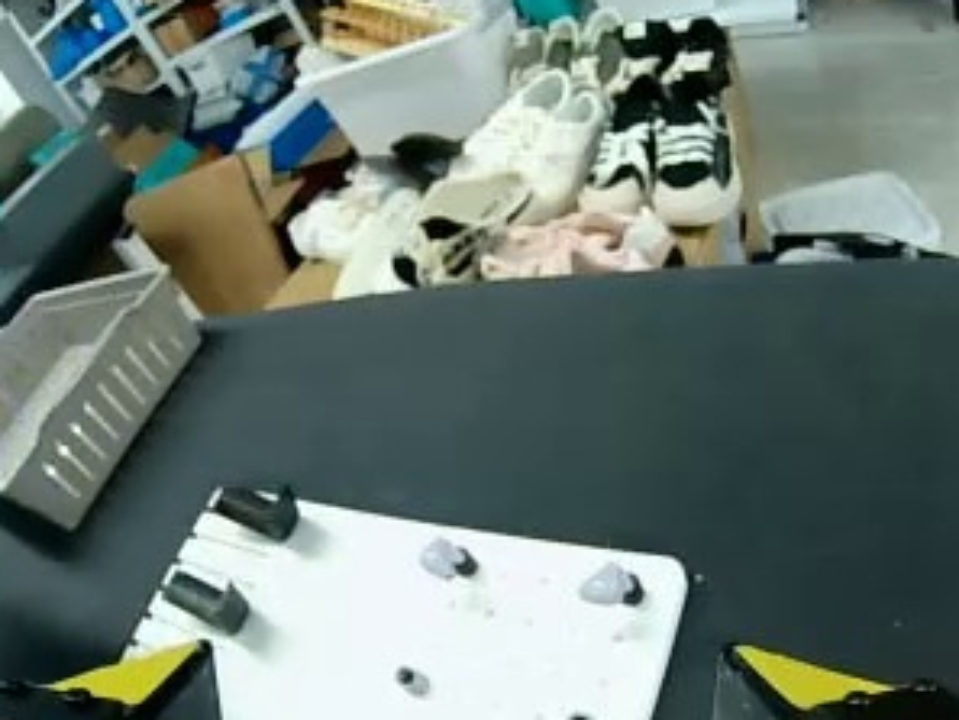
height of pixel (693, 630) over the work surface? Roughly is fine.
It's 0 centimeters up.
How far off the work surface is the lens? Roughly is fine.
It's 27 centimeters up.
